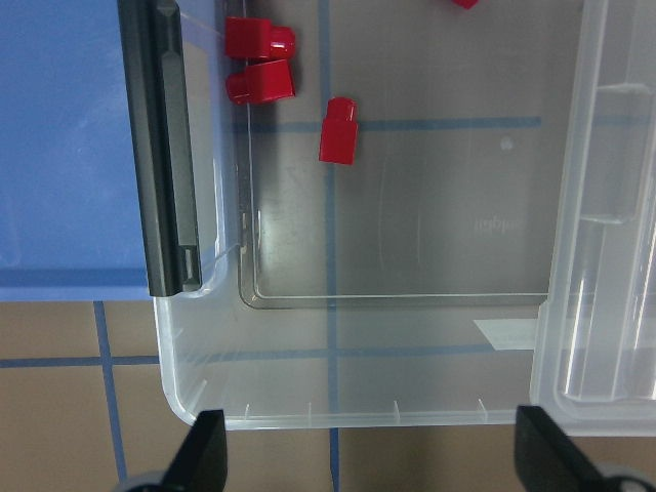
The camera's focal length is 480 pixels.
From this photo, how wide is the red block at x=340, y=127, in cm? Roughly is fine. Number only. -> 3
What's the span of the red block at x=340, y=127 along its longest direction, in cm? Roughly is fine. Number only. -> 6
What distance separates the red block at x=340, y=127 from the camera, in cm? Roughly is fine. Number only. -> 42
